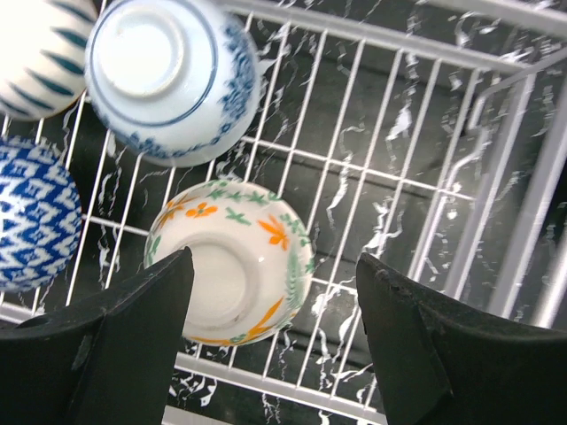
Along the approach direction, how far is the blue patterned bowl at <35, 212> past the fingertips?
6.2 cm
Is the gripper currently to the right of the blue-and-white bowl at <168, 80>, so that it must move left? Return a boolean.
true
Lateral offset, tool tip to the blue patterned bowl at <35, 212>?
left 15.6 cm
Checking alignment with the teal-striped bowl at <35, 40>: does the arm go left or right?
left
State the lateral offset of the orange-floral bowl at <232, 266> with respect to the gripper tips.
left 2.3 cm
how far do I still have to push forward to be even with the teal-striped bowl at <35, 40>
12.9 cm
